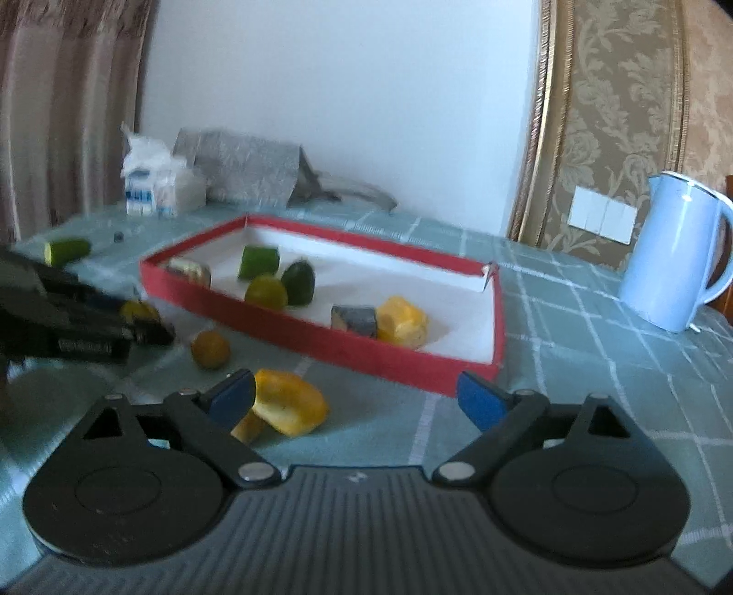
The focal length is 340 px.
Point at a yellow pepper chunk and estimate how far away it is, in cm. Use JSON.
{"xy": [286, 401], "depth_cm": 16.4}
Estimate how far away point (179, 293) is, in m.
0.265
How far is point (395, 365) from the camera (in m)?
0.221
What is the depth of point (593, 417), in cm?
6.8
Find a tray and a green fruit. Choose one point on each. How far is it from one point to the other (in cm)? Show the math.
Tray: at (357, 269), depth ≈ 38.8 cm
Green fruit: at (298, 278), depth ≈ 28.8 cm
Difference across the image ≈ 5.2 cm
Depth difference = 38.8 - 28.8 = 10.0 cm
Distance = √(difference across the image² + depth difference²) = √(5.2² + 10.0²) = 11.3 cm
